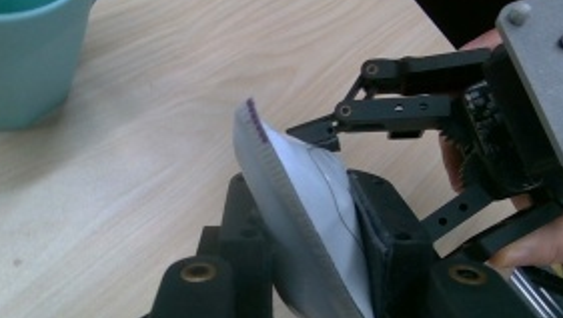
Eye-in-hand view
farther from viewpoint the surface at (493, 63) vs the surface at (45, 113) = surface at (45, 113)
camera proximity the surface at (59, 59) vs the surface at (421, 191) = surface at (59, 59)
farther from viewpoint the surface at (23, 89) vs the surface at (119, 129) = surface at (119, 129)
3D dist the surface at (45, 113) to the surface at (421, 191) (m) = 0.274
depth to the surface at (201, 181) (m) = 0.267
